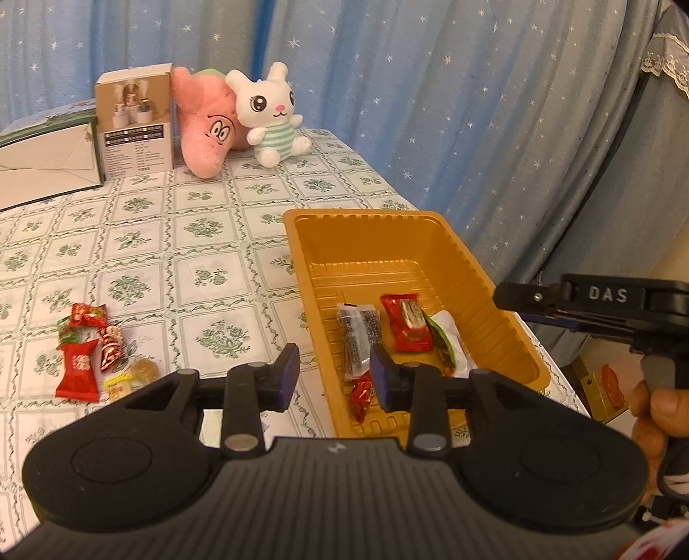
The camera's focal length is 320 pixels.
The estimated distance from pixel x=488, y=79 to the counter located at x=206, y=241 is 0.89m.
The estimated distance from the box located at x=133, y=125 to the tray located at x=512, y=340 is 0.63m.
The estimated distance from pixel x=199, y=332 to pixel x=607, y=270 is 1.24m.
The estimated distance from pixel x=81, y=247 to pixel x=175, y=328 is 0.21m.
The estimated distance from pixel x=398, y=99 to pixel x=460, y=374 is 0.76m.
Measured from the camera, the farther of the tray located at x=512, y=340 and the box located at x=133, y=125 is the box.
The camera sees pixel x=81, y=247 at a depth of 0.34m.
Of pixel x=398, y=99 and the counter located at x=206, y=241, the more remote from the camera is pixel x=398, y=99.
